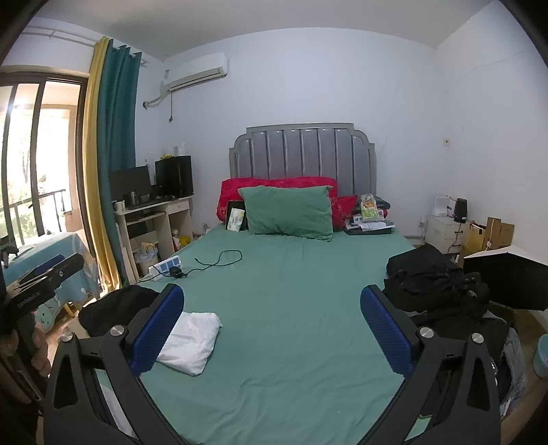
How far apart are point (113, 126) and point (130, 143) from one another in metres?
0.301

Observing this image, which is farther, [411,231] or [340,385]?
[411,231]

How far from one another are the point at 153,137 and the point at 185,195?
3.136ft

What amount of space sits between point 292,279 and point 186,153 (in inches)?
79.00

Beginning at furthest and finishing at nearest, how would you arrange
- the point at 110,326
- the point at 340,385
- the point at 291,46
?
1. the point at 291,46
2. the point at 110,326
3. the point at 340,385

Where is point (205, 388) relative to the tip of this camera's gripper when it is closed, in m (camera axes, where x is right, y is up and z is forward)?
(-0.166, -0.355, 0.252)

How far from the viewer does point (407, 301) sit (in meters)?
0.570

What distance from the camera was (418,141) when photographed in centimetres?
172.4

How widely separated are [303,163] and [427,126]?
1505 mm

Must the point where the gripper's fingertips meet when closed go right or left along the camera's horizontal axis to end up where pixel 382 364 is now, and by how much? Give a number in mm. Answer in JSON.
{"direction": "right", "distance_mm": 283}

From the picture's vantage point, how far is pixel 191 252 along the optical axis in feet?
4.144

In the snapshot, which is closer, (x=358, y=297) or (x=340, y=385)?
(x=340, y=385)

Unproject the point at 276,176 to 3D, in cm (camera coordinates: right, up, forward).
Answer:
(3.1, 50.8, 206.9)

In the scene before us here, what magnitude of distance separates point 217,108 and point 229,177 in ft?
2.646

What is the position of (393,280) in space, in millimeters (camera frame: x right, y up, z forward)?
(461, -206, 695)

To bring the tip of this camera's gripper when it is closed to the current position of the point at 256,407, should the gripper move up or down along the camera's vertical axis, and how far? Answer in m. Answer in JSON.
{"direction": "down", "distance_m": 0.361}

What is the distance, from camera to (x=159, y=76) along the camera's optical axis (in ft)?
6.278

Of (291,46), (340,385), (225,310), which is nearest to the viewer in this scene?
(340,385)

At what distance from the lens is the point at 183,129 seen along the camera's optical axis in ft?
6.977

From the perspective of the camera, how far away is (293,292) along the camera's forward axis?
0.806m

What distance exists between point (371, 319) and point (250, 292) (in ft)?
2.499

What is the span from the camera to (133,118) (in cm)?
164.2

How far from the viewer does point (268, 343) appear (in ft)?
1.797

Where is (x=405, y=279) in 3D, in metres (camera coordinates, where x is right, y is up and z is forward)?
(0.487, -0.194, 0.648)

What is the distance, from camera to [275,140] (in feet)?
6.441

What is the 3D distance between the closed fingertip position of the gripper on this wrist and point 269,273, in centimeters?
86.2

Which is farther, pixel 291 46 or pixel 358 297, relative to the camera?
pixel 291 46
